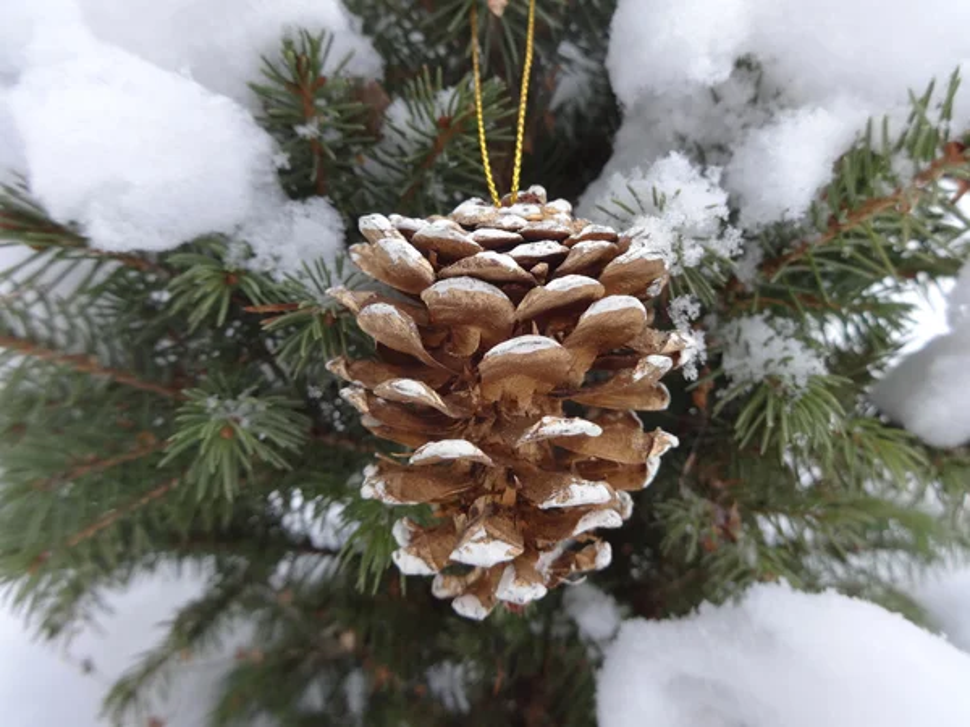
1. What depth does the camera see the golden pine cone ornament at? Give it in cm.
14.9 cm
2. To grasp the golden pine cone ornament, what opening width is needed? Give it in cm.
5.7 cm
